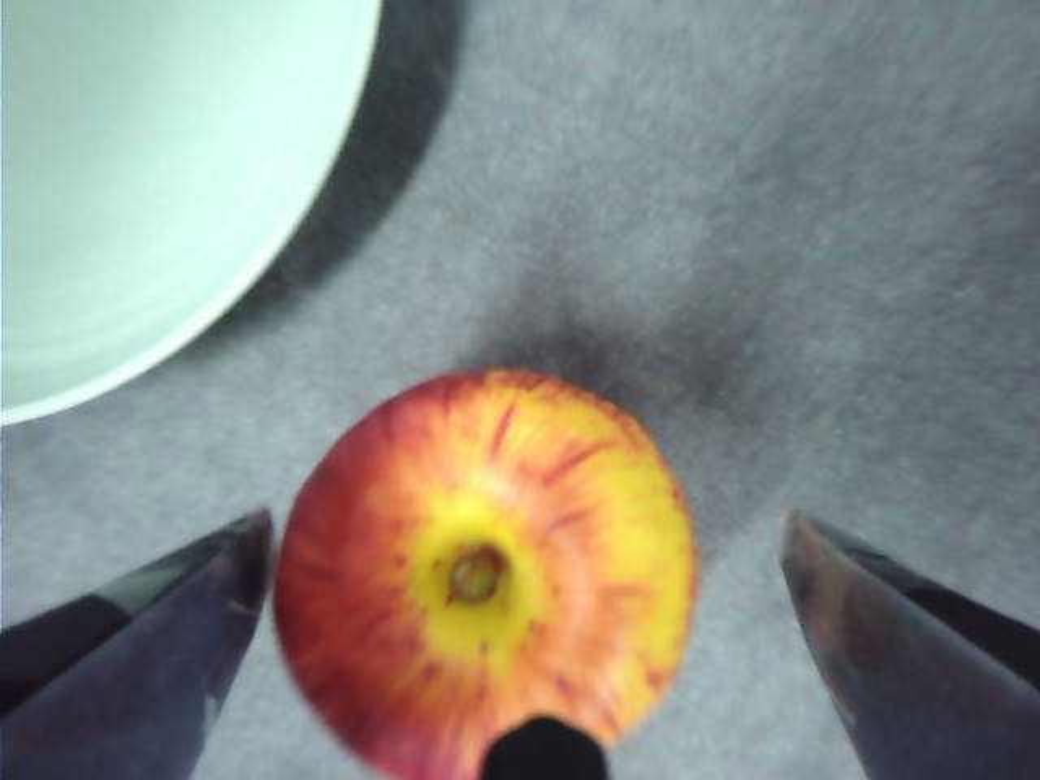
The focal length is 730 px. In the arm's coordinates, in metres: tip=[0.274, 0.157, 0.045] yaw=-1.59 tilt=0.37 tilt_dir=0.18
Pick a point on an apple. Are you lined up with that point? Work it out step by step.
Apple: pixel (488, 567)
Where the gripper would land: (532, 529)
Gap right in the picture ~ -0.005 m
Gap up in the picture ~ -0.002 m
Picture right, in the arm's axes = (cos(yaw), sin(yaw)) = (cos(-1.59), sin(-1.59)) = (-0.019, -1.000)
Picture up, in the arm's axes = (-sin(yaw), cos(yaw)) = (1.000, -0.019)
Move = gap right * picture right + gap up * picture up = -0.005 * (-0.019, -1.000) + (-0.002) * (1.000, -0.019) = (-0.002, 0.005) m
New position = tip + move = (0.274, 0.157) + (-0.002, 0.005) = (0.272, 0.162) m
Length of the move = sqrt((-0.002)**2 + 0.005**2) = 0.005 m
Lined up (within 0.02 m)? 0.005 < 0.02, so yes
